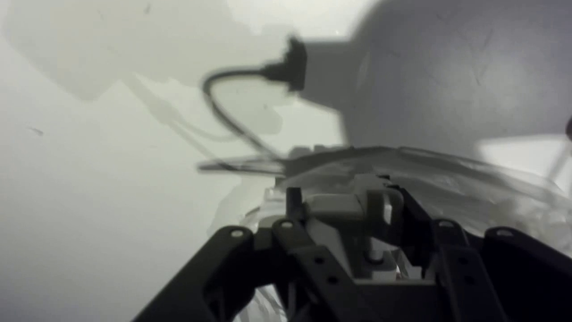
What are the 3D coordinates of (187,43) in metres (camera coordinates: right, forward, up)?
(-0.081, 0.266, 0.097)

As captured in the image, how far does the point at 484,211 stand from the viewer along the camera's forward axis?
28.3 centimetres

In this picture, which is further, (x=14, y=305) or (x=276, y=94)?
(x=14, y=305)

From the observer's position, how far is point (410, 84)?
0.260 m

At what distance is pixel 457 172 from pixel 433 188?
0.025 meters

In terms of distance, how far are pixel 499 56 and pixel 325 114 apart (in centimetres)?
13.5

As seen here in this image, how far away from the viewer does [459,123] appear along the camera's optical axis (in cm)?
27.0

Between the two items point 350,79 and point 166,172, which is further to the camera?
point 166,172

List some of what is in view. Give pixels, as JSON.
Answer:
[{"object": "small white bottle", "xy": [333, 203]}]

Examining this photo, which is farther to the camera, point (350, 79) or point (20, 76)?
point (20, 76)

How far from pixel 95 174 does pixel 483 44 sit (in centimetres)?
37.1

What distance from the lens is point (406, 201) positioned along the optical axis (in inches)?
5.94

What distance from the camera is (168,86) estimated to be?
0.937ft

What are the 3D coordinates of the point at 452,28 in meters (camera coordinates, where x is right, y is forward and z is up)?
(0.120, 0.238, 0.098)

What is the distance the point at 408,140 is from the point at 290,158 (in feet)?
0.345

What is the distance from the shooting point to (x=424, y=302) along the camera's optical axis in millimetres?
88

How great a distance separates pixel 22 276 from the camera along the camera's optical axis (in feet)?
1.452

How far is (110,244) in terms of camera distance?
390mm
